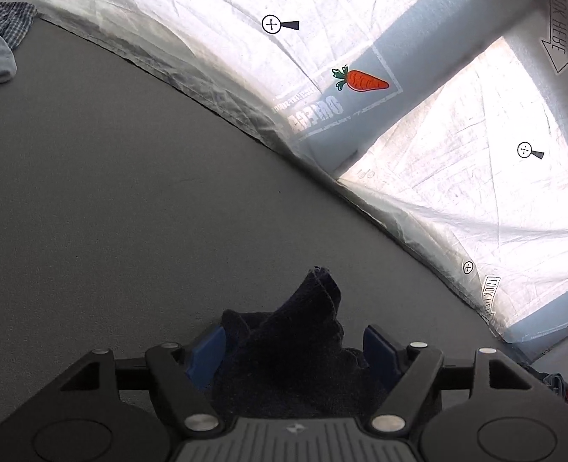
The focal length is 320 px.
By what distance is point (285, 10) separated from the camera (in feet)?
1.106

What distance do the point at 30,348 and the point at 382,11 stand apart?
47.8 centimetres

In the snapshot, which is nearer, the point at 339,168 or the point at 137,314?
the point at 137,314

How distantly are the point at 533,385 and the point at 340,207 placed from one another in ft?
1.425

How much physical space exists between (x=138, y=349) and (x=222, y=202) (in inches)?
7.24

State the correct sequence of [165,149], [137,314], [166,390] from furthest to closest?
[165,149], [137,314], [166,390]

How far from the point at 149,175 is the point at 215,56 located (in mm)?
230

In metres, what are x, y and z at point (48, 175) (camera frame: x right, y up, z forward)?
(-0.212, 0.054, 0.225)

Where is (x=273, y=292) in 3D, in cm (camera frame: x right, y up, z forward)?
(-1.1, -6.1, 30.9)

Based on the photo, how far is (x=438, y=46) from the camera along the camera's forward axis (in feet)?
1.042

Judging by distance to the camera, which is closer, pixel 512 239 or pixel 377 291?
pixel 377 291

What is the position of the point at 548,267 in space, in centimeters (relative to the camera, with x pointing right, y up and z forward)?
(58.5, -6.6, 51.7)

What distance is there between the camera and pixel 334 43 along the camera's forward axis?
13.97 inches

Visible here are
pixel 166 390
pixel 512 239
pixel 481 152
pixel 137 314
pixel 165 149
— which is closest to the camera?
pixel 166 390

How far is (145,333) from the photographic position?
0.212 meters

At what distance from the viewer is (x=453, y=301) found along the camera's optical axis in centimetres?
56.3

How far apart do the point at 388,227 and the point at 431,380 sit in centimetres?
47.2

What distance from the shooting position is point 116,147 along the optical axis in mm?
291

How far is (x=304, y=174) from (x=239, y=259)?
213 mm

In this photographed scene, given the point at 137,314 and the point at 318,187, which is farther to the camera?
the point at 318,187

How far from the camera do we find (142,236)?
25.6 centimetres

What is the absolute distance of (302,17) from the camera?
0.339 m

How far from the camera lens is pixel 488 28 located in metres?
0.277
